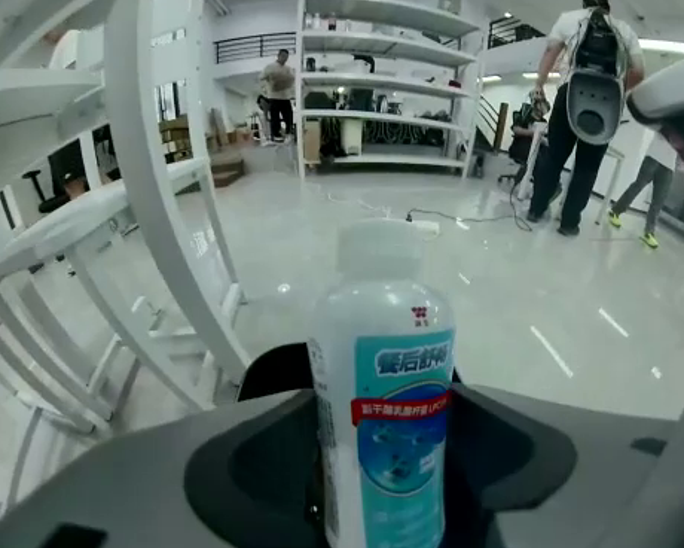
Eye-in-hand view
camera to the spot at (525, 207) distance pls
Use meters. A rough figure will do. Digits only.
1.5

is the camera less than 3.3 metres away from the spot at (307, 113)
Write 1 for yes and 0 for no.
1

Can you tell how far the spot at (366, 139) is from the camera, in meters? A rough figure will do. Digits only.
2.7

Does the camera see the spot at (570, 381) from a shorter distance than the spot at (241, 151)? Write 1 for yes and 0 for no.
1

